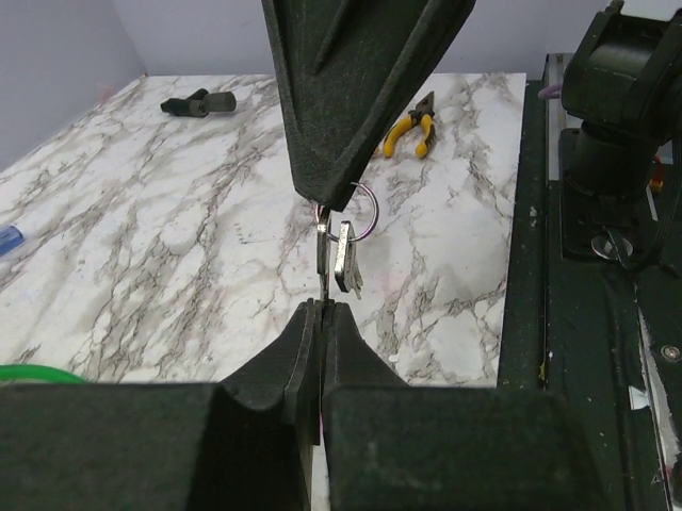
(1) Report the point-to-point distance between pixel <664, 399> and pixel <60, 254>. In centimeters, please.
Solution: 55.3
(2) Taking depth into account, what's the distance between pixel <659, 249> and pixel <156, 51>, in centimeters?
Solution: 87.5
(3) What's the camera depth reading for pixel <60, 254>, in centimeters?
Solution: 45.1
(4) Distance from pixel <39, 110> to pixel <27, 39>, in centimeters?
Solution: 10.1
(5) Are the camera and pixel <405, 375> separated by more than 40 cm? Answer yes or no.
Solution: no
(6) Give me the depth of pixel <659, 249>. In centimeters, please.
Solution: 32.9
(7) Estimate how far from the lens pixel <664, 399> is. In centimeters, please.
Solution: 25.7
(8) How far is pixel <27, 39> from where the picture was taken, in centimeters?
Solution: 63.3
